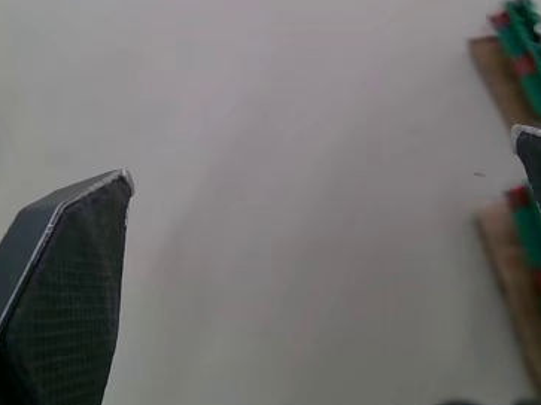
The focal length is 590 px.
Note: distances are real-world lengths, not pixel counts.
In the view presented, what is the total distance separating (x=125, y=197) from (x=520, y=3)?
14.4 cm

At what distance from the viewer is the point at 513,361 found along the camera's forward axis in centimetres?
14.6

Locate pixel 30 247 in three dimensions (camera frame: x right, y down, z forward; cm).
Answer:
(-2.9, 0.5, 7.1)

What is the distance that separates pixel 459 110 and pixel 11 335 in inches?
6.34

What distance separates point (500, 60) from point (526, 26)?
0.014 metres

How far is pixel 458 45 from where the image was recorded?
203 millimetres

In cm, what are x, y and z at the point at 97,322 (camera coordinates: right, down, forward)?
(-2.4, 1.7, 8.3)

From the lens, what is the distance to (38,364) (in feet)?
0.218

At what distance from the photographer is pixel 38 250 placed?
0.231 feet

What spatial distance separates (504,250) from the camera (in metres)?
0.157

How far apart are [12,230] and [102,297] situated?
0.055 ft

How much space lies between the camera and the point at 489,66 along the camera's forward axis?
0.189 m

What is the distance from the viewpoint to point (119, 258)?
0.318ft

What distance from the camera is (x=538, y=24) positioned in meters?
0.174

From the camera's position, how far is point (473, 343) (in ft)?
0.489

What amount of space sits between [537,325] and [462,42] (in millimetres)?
105

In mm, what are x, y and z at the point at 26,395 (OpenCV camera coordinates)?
(-26, 21, 65)
